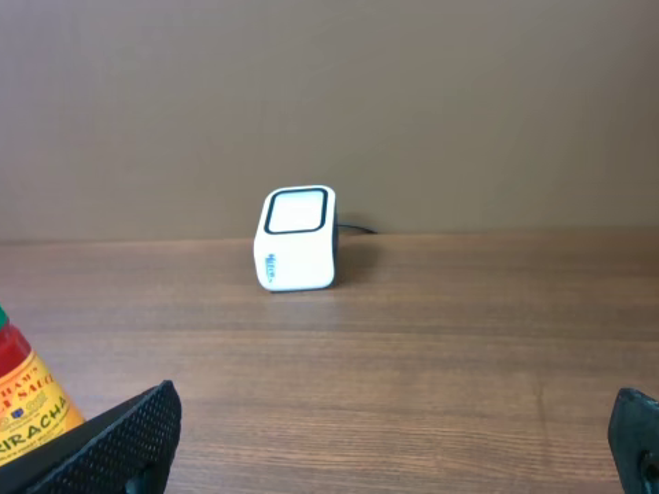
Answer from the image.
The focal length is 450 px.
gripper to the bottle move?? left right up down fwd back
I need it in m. The bottle is 0.193 m left, 0.101 m down and 0.097 m forward.
